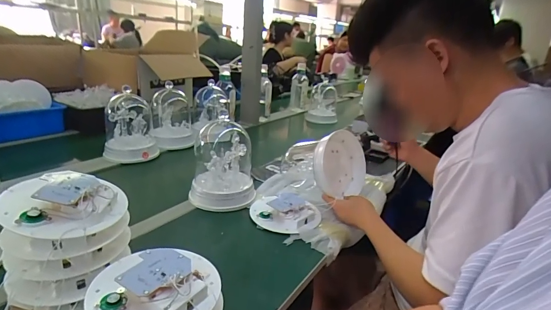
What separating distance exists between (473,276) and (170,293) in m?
0.30

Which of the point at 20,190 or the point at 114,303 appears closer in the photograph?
the point at 114,303

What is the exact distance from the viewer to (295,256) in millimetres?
599

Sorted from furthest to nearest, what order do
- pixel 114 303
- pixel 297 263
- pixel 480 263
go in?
1. pixel 297 263
2. pixel 114 303
3. pixel 480 263

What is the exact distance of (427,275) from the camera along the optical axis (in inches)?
17.91

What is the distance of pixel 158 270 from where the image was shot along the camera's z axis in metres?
0.40

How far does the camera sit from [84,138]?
1.11m

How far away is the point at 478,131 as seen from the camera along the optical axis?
17.03 inches

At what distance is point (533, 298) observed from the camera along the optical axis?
21.3cm

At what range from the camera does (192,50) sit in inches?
60.68

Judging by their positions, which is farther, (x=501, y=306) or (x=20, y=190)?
(x=20, y=190)

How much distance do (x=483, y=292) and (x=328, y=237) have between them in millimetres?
401

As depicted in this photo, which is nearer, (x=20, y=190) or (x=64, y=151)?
(x=20, y=190)

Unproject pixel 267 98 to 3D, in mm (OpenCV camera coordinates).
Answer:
(-33, -238, 1418)

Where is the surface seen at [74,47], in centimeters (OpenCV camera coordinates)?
(-84.3, -45.1, 140.2)

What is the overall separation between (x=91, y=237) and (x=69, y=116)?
816mm

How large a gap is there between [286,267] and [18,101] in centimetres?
91.3

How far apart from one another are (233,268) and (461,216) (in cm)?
34.9

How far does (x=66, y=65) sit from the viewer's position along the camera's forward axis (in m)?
1.37

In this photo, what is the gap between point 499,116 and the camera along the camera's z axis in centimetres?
44.5

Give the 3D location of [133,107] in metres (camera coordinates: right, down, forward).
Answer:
(-0.398, -0.133, 0.937)

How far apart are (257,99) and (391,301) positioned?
97.2cm

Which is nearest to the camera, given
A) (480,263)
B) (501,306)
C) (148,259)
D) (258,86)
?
(501,306)
